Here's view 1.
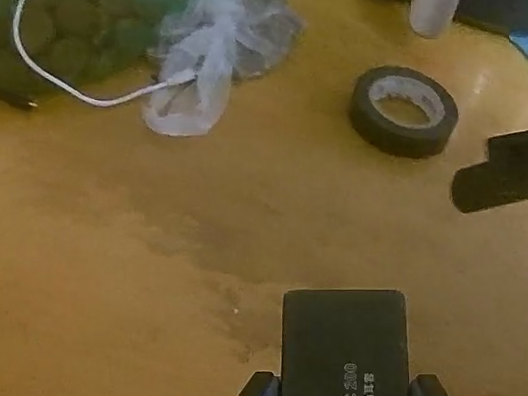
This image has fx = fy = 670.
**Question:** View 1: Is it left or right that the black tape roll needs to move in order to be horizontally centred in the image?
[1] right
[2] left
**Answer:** [2]

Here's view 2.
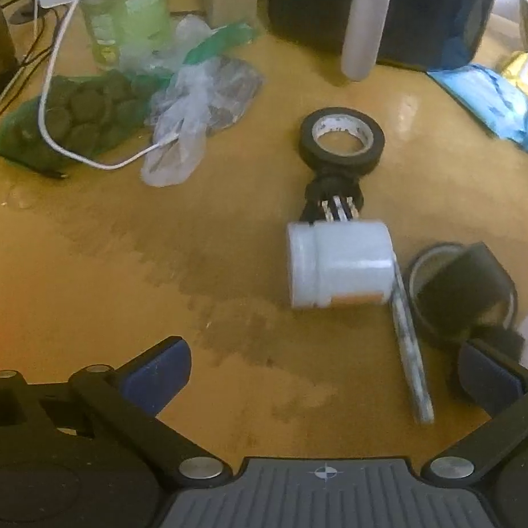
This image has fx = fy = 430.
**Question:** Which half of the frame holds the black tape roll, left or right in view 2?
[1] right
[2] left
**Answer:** [1]

